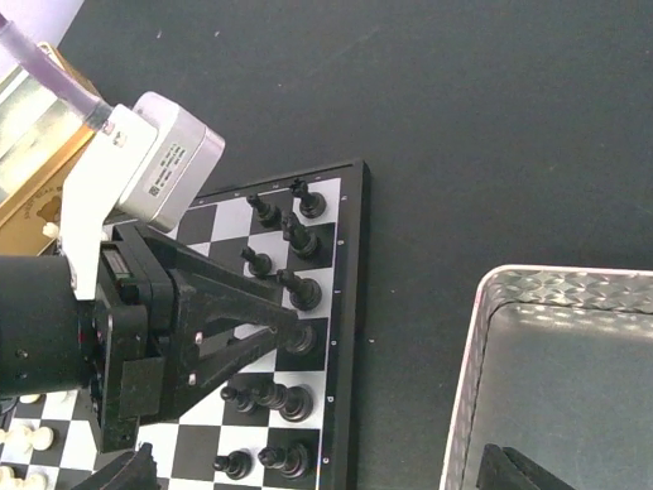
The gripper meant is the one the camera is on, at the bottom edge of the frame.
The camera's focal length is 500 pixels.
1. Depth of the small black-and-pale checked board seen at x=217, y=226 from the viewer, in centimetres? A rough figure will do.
35 cm
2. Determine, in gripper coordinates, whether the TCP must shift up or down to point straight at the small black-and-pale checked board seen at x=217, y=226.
down
